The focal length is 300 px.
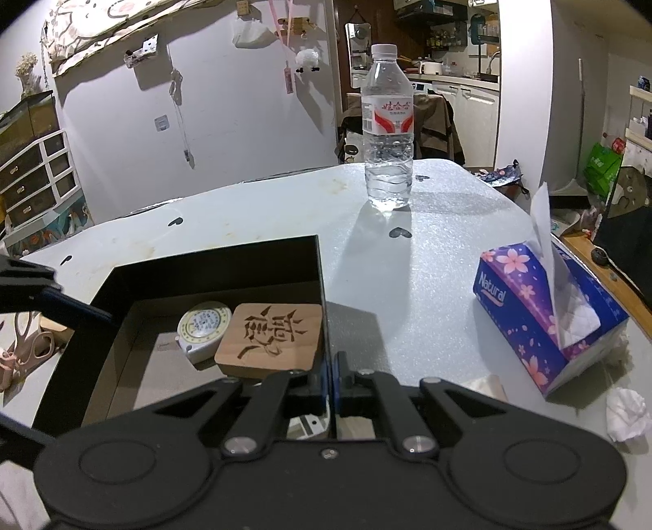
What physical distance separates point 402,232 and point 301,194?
187mm

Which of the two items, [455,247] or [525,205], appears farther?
[525,205]

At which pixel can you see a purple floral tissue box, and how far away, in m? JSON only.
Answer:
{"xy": [546, 313], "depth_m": 0.165}

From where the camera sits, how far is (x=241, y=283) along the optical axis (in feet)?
0.821

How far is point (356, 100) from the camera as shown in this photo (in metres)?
0.918

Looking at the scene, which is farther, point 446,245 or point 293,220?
point 293,220

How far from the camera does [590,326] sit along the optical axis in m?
0.144

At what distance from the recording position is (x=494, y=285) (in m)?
0.213

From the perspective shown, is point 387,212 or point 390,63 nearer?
point 390,63

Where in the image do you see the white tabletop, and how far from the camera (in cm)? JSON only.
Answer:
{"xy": [428, 261], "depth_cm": 30.3}

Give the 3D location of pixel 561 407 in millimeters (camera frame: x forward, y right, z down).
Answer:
(158, 165, 90)

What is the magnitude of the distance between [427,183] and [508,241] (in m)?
0.188

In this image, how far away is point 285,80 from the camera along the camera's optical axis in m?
0.894

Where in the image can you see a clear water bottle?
[387, 130]

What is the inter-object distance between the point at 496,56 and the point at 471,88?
49.5cm

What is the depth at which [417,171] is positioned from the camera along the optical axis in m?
0.496

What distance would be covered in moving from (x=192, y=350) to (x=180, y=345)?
0.052ft

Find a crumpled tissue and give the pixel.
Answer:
(627,413)

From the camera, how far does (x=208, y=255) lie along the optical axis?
0.230 metres

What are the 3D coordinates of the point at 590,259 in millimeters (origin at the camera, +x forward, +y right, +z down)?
(1031, 1206, -108)

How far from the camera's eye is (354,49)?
2422 mm
